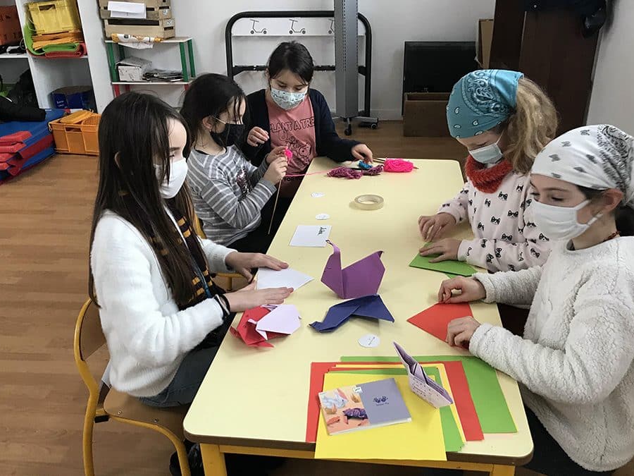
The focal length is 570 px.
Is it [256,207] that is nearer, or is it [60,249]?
[256,207]

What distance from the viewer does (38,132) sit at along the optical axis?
4.35 metres

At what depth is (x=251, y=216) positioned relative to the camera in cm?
203

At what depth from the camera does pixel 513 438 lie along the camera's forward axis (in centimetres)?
92

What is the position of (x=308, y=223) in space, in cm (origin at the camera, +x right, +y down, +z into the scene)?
(-3, -4, 172)

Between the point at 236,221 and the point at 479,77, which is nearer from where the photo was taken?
the point at 479,77

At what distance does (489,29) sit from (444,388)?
393 cm

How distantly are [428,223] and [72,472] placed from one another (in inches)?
52.4

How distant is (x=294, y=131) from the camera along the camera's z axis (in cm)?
239

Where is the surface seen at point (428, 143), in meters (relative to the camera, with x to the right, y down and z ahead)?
(0.89, -0.75, 4.50)

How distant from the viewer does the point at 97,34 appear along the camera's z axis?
4.70 m

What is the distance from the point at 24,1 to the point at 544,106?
452 centimetres

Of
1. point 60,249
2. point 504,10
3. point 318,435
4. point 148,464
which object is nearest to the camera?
point 318,435

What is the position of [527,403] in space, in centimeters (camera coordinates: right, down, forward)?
(45, 35, 120)

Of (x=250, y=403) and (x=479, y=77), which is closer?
(x=250, y=403)

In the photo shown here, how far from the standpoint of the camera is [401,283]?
1386 millimetres

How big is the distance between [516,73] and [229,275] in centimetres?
104

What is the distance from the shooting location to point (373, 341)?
1172 mm

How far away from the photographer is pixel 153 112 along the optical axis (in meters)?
1.26

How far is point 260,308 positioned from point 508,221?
2.31 feet

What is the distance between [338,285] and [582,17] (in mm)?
2675

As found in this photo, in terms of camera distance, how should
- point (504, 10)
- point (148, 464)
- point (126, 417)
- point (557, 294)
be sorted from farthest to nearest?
point (504, 10), point (148, 464), point (126, 417), point (557, 294)

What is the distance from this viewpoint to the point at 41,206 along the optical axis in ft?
12.1
